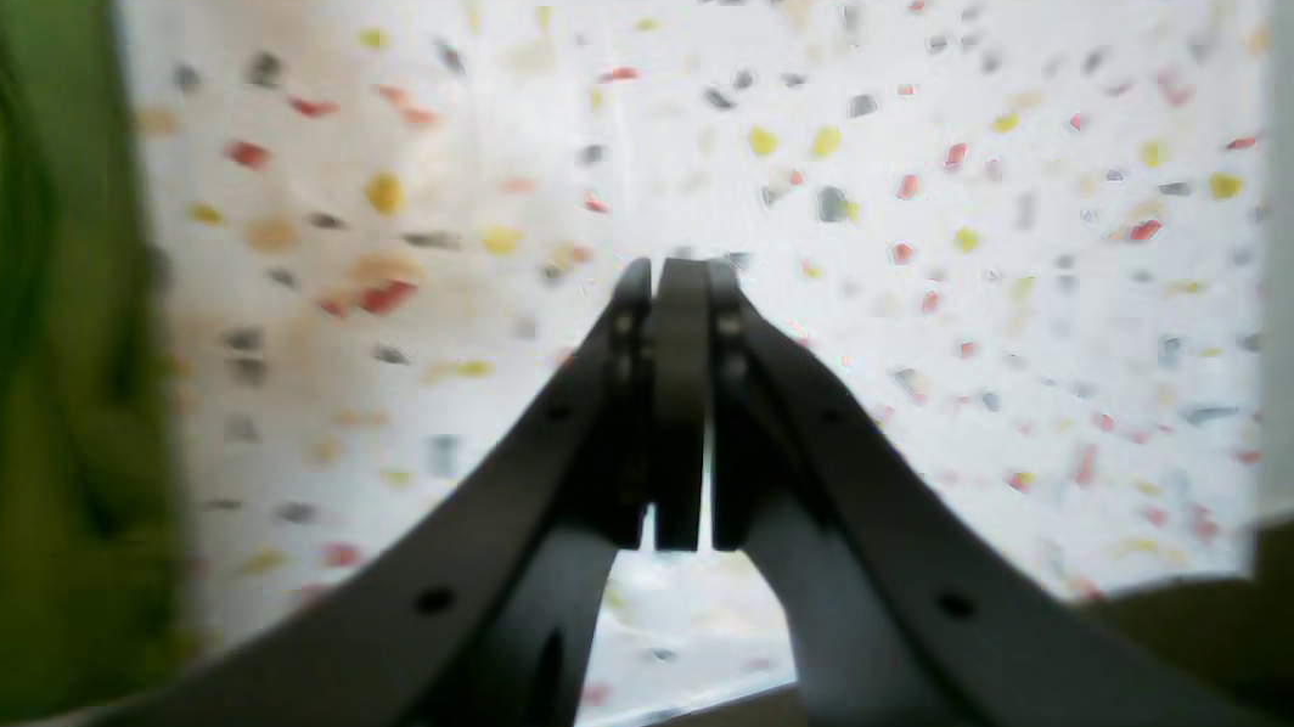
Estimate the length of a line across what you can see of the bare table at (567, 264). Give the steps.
Physical size ≈ 44.1 cm
Endpoints: (163, 291), (1261, 219)
Size in pixels = √((1261 - 163)² + (291 - 219)²) = 1100 px
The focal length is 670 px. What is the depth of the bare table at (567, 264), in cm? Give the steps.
Depth = focal length × physical size / size in pixels = 670 × 44.1 / 1100 = 26.9 cm
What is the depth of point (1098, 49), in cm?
27.7
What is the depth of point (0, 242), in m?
0.179
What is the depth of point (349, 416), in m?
0.213
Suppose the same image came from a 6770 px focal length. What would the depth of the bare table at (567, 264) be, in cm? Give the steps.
Depth = focal length × physical size / size in pixels = 6770 × 44.1 / 1100 = 271.4 cm
